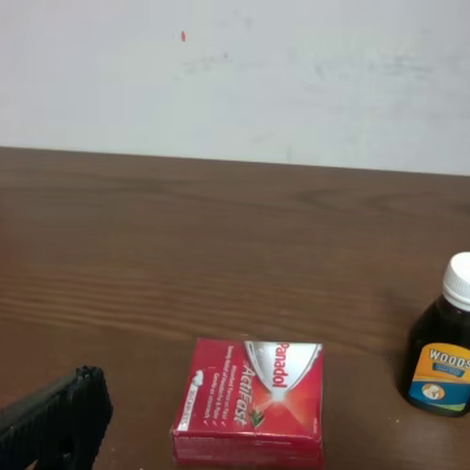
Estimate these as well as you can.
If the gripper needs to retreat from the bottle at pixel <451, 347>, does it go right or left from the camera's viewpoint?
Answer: left
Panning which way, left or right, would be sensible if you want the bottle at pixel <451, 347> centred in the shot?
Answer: right
